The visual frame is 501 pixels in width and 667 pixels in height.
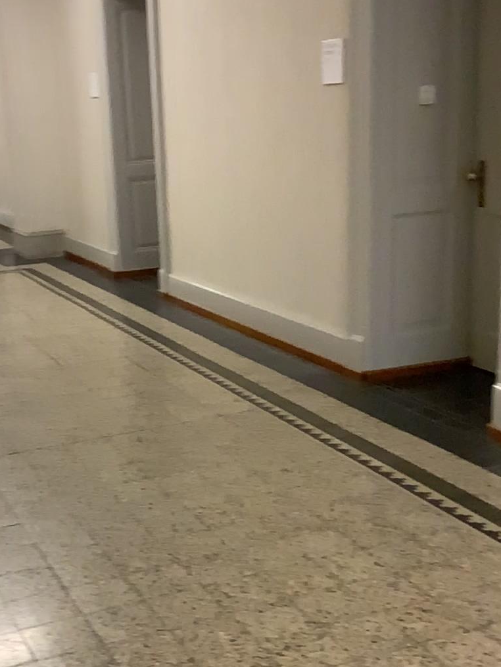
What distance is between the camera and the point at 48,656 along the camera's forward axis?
9.56 feet

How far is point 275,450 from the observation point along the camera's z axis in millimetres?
4492

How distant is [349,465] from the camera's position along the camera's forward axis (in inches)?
170

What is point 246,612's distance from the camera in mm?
3148

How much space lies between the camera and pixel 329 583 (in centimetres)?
332

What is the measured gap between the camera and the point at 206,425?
189 inches

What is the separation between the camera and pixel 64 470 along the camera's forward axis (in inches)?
171
